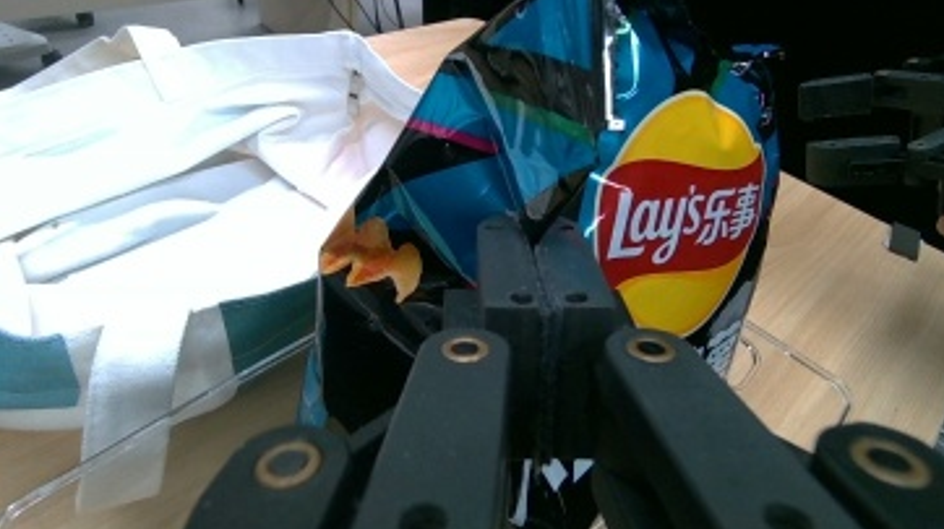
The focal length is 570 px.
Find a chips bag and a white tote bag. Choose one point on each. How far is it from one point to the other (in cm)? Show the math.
Chips bag: pixel (590, 121), depth ≈ 11.2 cm
White tote bag: pixel (139, 186), depth ≈ 34.1 cm
Offset in the image plane ≈ 22.3 cm
Depth offset = 34.1 - 11.2 = 22.9 cm
Straight-line distance = √(offset in the image plane² + depth offset²) = √(22.3² + 22.9²) = 32.0 cm
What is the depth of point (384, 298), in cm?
13.7
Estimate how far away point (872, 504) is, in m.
0.050
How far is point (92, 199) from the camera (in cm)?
32.9
